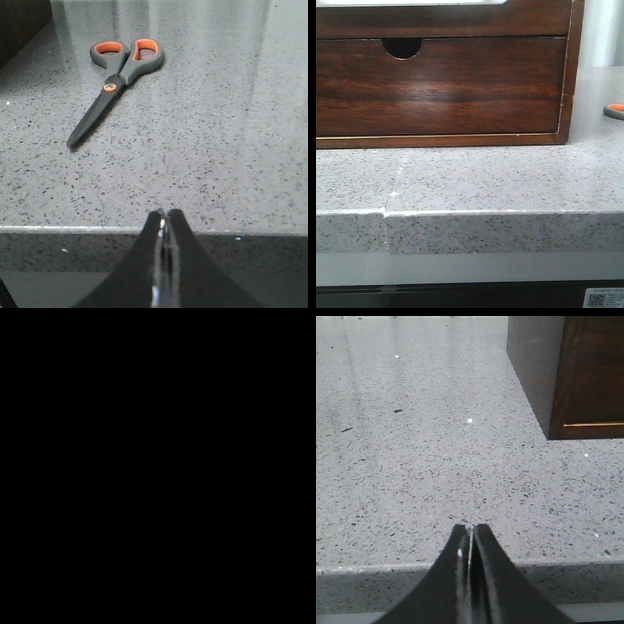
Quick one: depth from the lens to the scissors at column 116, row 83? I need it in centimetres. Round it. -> 28 cm
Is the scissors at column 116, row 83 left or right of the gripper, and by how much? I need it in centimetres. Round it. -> 4 cm to the left
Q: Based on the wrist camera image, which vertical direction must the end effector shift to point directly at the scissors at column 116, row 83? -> up
